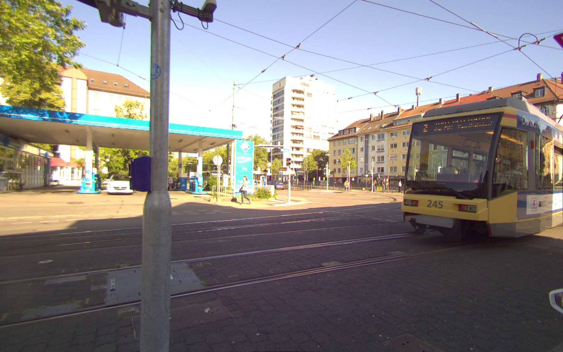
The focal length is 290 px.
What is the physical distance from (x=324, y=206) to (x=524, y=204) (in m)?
8.75

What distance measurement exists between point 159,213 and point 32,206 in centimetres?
644

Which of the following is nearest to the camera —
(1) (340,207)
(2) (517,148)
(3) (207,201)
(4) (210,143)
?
(2) (517,148)

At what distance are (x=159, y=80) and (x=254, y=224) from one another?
6815 millimetres

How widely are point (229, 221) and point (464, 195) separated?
20.2 ft

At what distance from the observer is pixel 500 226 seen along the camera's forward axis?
5939 mm

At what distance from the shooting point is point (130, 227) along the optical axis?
7.52 meters

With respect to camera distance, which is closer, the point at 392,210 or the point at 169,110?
the point at 169,110

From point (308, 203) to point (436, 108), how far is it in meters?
10.4

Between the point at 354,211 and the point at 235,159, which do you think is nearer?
the point at 354,211

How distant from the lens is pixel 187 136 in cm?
2542

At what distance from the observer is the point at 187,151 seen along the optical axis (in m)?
41.8

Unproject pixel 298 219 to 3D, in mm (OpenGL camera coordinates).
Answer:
(504, -1316, -9636)

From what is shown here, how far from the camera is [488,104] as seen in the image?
6.10 m

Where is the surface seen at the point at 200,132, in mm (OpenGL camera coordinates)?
(-6493, 3399, -22483)

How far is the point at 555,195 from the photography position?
8422mm

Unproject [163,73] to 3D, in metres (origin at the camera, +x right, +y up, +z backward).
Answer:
(-0.73, 0.61, -1.76)

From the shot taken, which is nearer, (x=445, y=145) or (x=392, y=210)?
(x=392, y=210)

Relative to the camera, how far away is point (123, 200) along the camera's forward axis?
52.8 ft

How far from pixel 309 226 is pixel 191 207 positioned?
807cm

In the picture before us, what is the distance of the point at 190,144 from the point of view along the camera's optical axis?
3129 cm

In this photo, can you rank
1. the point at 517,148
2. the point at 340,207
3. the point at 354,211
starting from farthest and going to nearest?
the point at 340,207 > the point at 354,211 > the point at 517,148

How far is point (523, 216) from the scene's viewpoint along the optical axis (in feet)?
21.2
